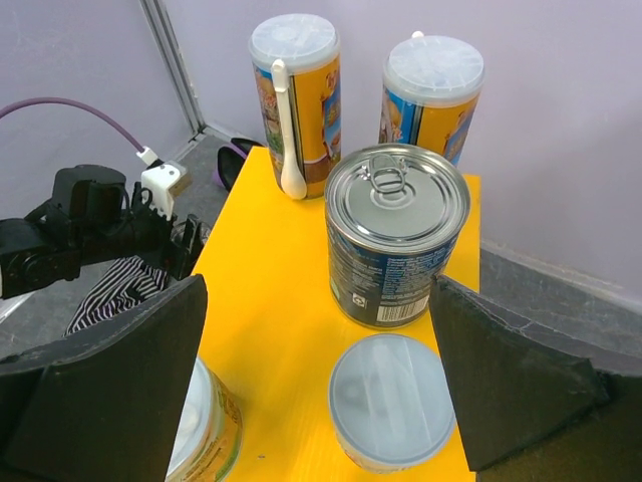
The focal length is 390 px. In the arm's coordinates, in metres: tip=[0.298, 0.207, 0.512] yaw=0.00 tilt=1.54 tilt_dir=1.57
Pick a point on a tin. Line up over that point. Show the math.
Tin: at (397, 201)
Where the gripper would land: (328, 401)
Offset right in the image ≈ 0.047 m
Offset up in the image ≈ 0.085 m
Image right, in the arm's axes = (cos(yaw), sin(yaw)) = (cos(0.00), sin(0.00)) = (1.000, 0.000)
Image up, in the arm's axes = (-sin(yaw), cos(yaw)) = (0.000, 1.000)
Move = offset right × image right + offset up × image up = 0.047 × (1.000, 0.000) + 0.085 × (0.000, 1.000) = (0.047, 0.085) m
New position = tip + move = (0.298, 0.207) + (0.047, 0.085) = (0.345, 0.292) m
Length of the move = √(0.047² + 0.085²) = 0.097 m
Lined up before moving (within 0.02 m)? 0.097 ≥ 0.02, so no
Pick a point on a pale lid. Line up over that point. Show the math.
Pale lid: at (302, 39)
Where the gripper would land: (328, 401)
Offset right in the image ≈ -0.010 m
Offset up in the image ≈ 0.202 m
Image right, in the arm's axes = (cos(yaw), sin(yaw)) = (cos(0.00), sin(0.00)) = (1.000, 0.000)
Image up, in the arm's axes = (-sin(yaw), cos(yaw)) = (0.000, 1.000)
Move = offset right × image right + offset up × image up = -0.010 × (1.000, 0.000) + 0.202 × (0.000, 1.000) = (-0.010, 0.202) m
New position = tip + move = (0.298, 0.207) + (-0.010, 0.202) = (0.288, 0.409) m
Length of the move = √((-0.010)² + 0.202²) = 0.202 m
Lined up before moving (within 0.02 m)? 0.202 ≥ 0.02, so no
